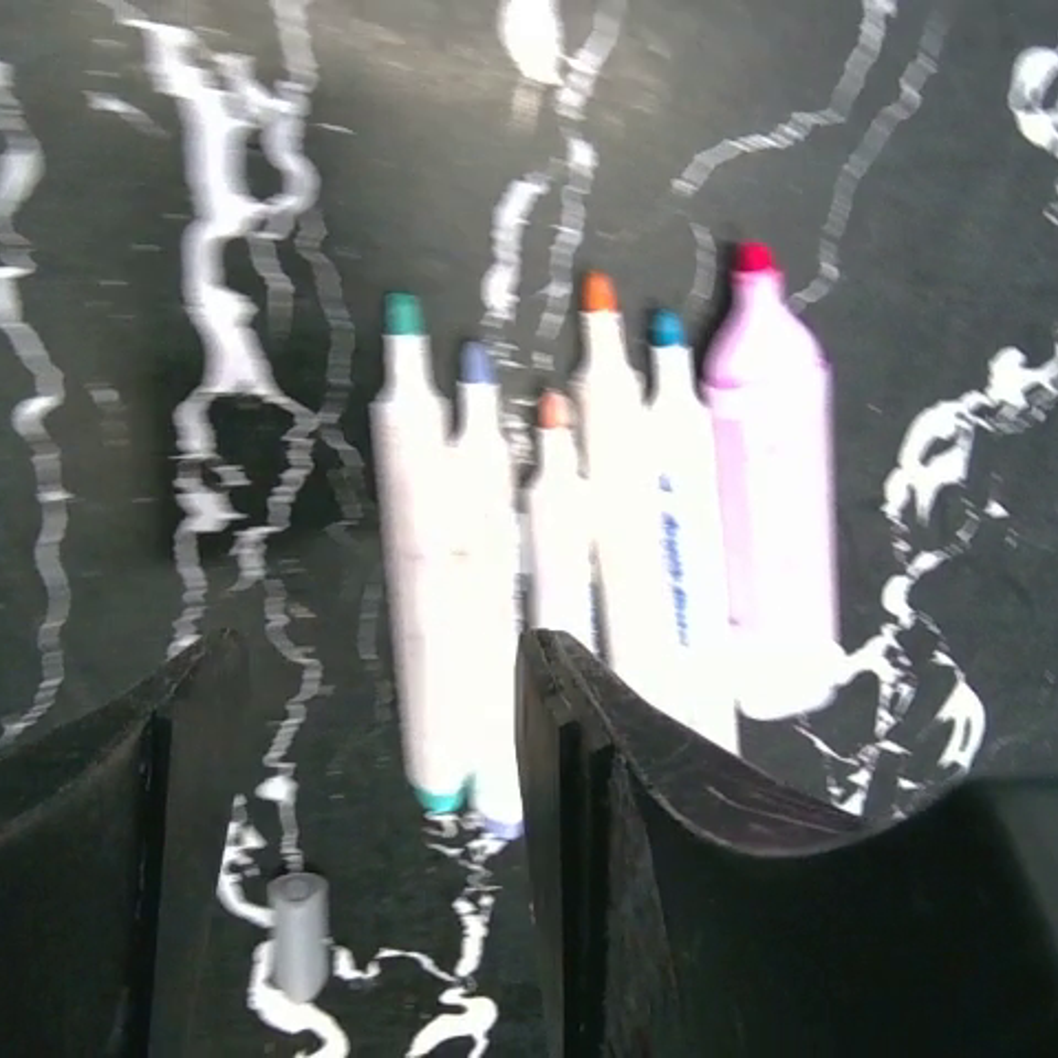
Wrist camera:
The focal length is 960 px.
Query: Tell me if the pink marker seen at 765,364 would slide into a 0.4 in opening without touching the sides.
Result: no
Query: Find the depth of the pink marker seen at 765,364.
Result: 18.2 cm
